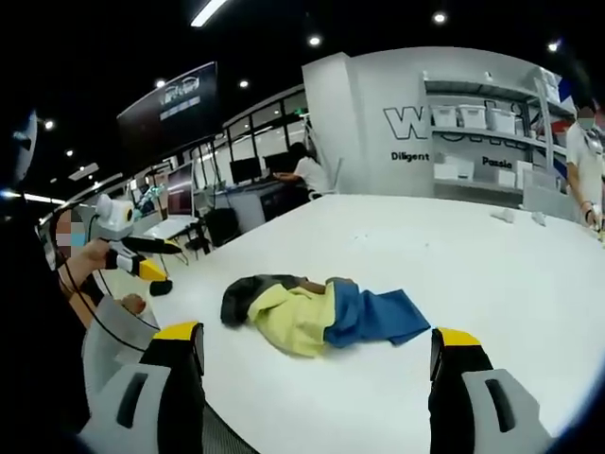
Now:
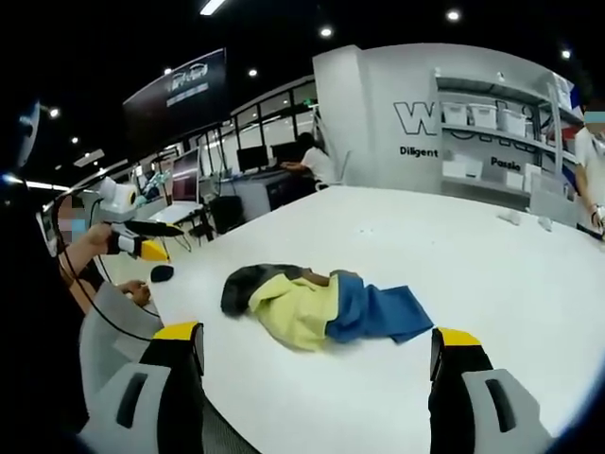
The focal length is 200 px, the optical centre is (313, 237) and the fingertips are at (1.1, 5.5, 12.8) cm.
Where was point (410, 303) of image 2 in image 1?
[406, 306]
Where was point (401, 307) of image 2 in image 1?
[397, 311]
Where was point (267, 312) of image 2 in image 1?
[265, 321]
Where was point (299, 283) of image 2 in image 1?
[296, 292]
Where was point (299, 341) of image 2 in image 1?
[298, 348]
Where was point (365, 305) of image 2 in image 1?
[362, 310]
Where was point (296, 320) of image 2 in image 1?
[294, 327]
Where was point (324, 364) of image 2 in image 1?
[323, 369]
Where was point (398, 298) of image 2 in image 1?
[393, 302]
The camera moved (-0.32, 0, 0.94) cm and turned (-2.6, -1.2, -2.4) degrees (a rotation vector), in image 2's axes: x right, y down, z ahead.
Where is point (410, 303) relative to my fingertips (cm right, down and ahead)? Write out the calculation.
In image 1: (406, 306)
Lens distortion: too large to triangulate
Depth by eye ~ 31.3 cm
Right of the camera ~ 17.3 cm
Down from the camera ~ 11.7 cm
Offset = (right, down, depth) - fingertips = (17.3, 11.7, 31.3) - (1.1, 5.5, 12.8) = (16.2, 6.2, 18.5) cm
Would closing now pinch that exact spot? no
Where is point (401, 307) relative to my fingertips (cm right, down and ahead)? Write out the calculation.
In image 1: (397, 311)
Lens distortion: too large to triangulate
Depth by eye ~ 30.8 cm
Right of the camera ~ 15.2 cm
Down from the camera ~ 12.2 cm
Offset = (right, down, depth) - fingertips = (15.2, 12.2, 30.8) - (1.1, 5.5, 12.8) = (14.1, 6.7, 18.0) cm
Would closing now pinch that exact spot? no
